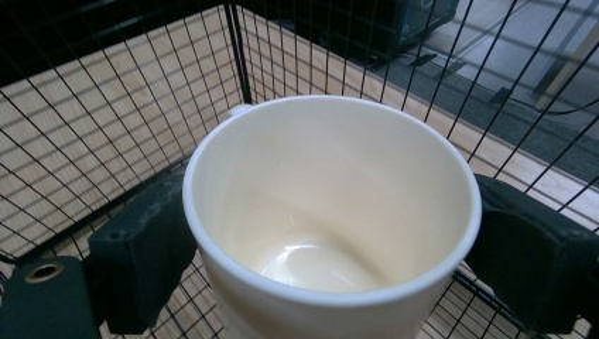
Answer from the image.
Can you see whether the surface at 421,17 or the surface at 478,290 is farther from the camera?
Answer:
The surface at 421,17
Depth of the surface at 534,143 minus depth of the surface at 95,218 (centimetres)? Round it. Say it as you would aloud.
Answer:
Eighty centimetres
Tell me how far into the scene the surface at 577,92 sits, measured from the camera. Use centimetres. Round it. Say it as you would aloud.
Answer:
One hundred seventeen centimetres
is the surface at 212,65 more distant from the lens than the surface at 215,108
Yes or no?
Answer:
Yes
what is distance between the surface at 215,108 and the surface at 577,92
Use centimetres. Round it. Say it as you would aloud.
Answer:
One hundred forty-six centimetres
